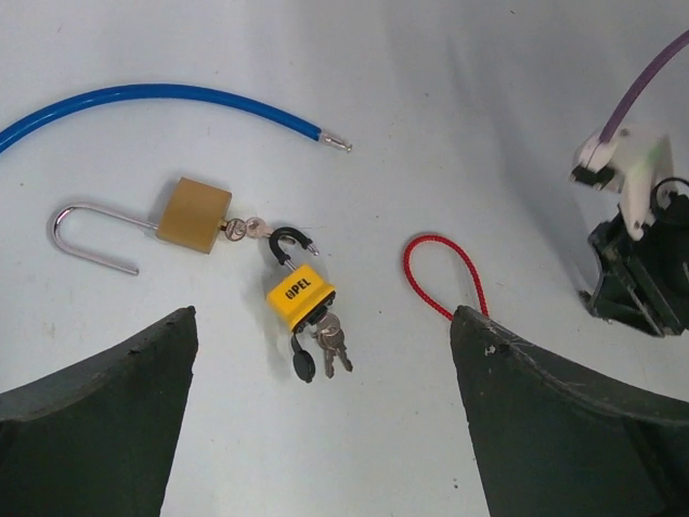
<question>Estimate how far from the lens the brass padlock seen at x=193, y=215 is. Report lengths in centimeters. Leave out the unit.</question>
<answer>38.3</answer>
<question>Say whether the brass padlock seen at x=193, y=215 is left of the gripper.</question>
<answer>yes</answer>
<question>The yellow padlock seen at x=300, y=295, left or right of the fingertips, and how much (centimeters)? Leave out the unit. Count right as positive.</question>
<answer>-2.0</answer>
